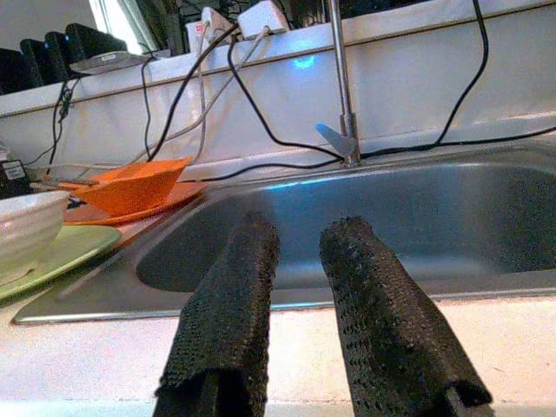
The depth of the spot at pixel 188,325 is 6 centimeters.
The depth of the spot at pixel 254,83 is 61 centimeters.
The depth of the spot at pixel 441,255 is 53 centimeters.
